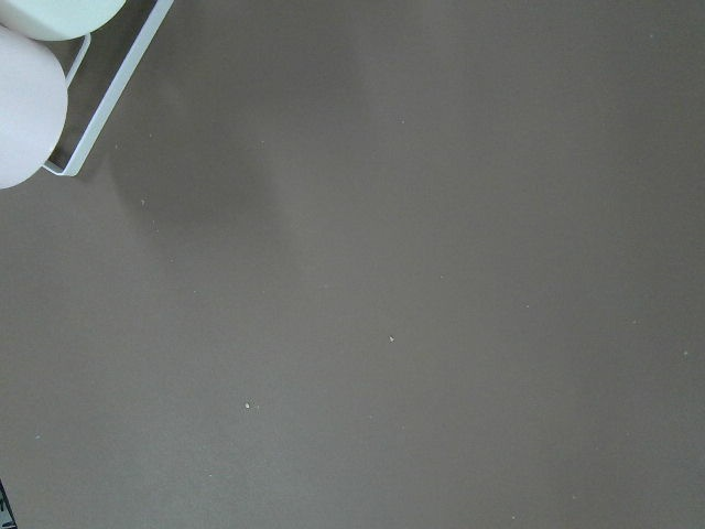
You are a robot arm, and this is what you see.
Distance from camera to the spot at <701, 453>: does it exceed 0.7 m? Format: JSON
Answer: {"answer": false}
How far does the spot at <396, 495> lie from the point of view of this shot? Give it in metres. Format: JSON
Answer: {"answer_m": 0.359}
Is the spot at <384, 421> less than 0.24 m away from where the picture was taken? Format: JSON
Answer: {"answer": false}
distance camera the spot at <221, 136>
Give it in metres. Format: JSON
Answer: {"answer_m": 0.326}
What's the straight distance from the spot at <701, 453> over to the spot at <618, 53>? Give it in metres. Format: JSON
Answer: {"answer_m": 0.272}
